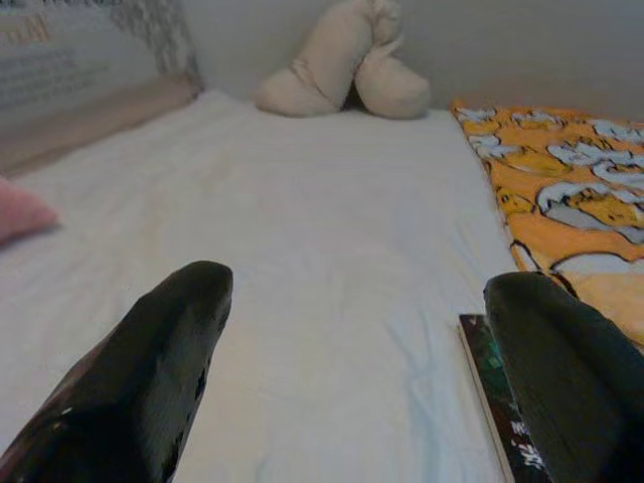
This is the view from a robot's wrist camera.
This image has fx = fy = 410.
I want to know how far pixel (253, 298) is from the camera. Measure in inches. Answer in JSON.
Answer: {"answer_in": 17.0}
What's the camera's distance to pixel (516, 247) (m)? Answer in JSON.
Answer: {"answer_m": 0.517}
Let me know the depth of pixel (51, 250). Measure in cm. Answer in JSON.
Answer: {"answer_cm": 50.0}
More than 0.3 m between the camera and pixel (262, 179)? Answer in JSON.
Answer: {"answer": true}
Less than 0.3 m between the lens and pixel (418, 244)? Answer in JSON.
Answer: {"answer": false}
